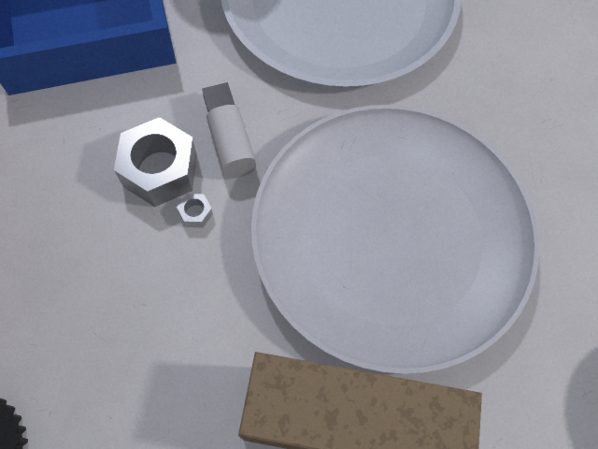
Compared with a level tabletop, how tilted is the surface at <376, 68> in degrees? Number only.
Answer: 24
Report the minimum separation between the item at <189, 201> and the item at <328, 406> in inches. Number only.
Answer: 3
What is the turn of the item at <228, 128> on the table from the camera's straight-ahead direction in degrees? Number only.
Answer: 21
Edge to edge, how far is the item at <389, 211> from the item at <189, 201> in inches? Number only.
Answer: 1
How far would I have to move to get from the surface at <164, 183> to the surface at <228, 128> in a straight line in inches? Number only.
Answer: 2
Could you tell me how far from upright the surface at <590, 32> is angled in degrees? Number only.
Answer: 90
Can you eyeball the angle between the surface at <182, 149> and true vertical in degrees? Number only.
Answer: 90
